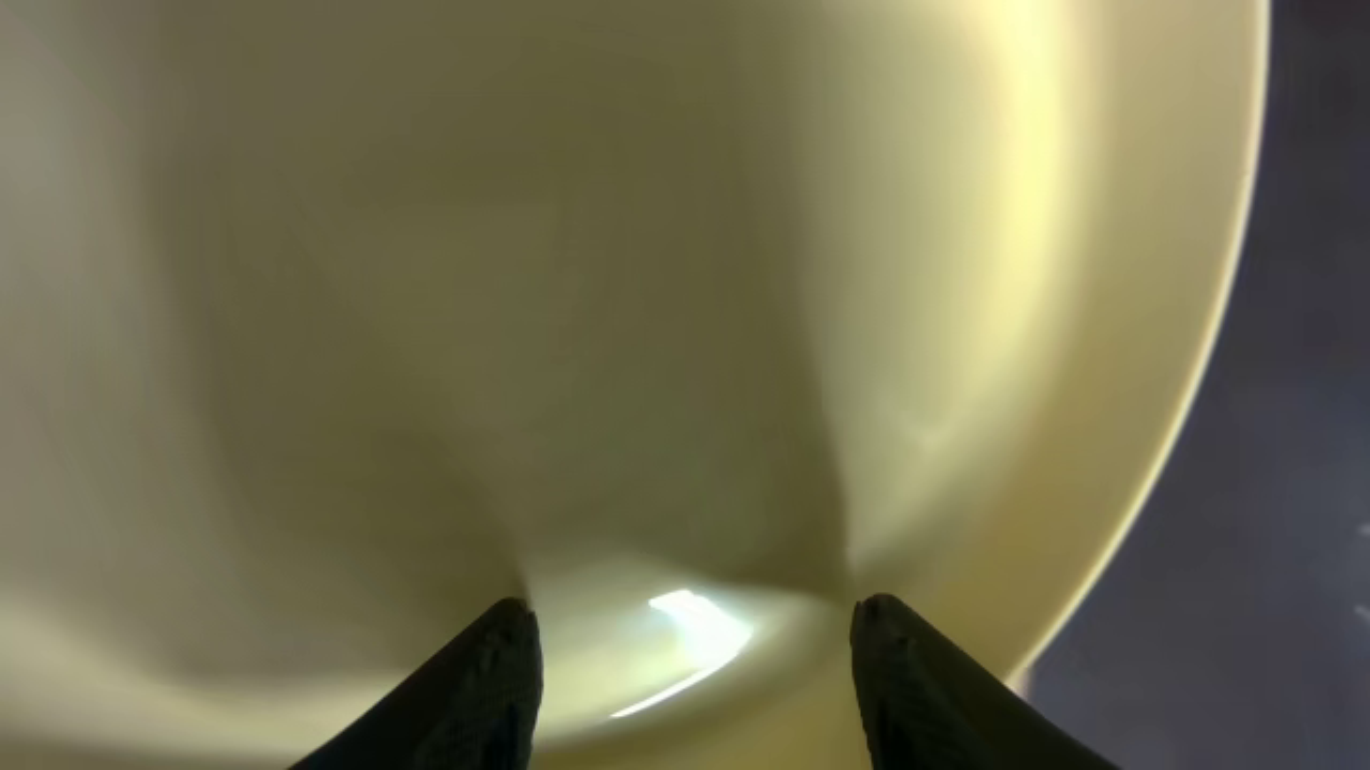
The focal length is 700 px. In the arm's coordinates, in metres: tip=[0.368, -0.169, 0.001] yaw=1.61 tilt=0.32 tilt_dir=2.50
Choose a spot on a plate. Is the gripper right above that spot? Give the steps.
Plate: pixel (641, 279)
Going straight down, the gripper lands at: (676, 613)
Offset right in the image ~ -0.005 m
Offset up in the image ~ 0.047 m
Image right, in the arm's axes = (cos(yaw), sin(yaw)) = (cos(1.61), sin(1.61)) = (-0.039, 0.999)
Image up, in the arm's axes = (-sin(yaw), cos(yaw)) = (-0.999, -0.039)
Move = offset right * image right + offset up * image up = -0.005 * (-0.039, 0.999) + 0.047 * (-0.999, -0.039) = (-0.047, -0.007) m
Target = tip + move = (0.368, -0.169) + (-0.047, -0.007) = (0.321, -0.176) m
Length of the move = sqrt((-0.047)**2 + (-0.007)**2) = 0.048 m
Lined up (within 0.02 m)? 0.048 >= 0.02, so no
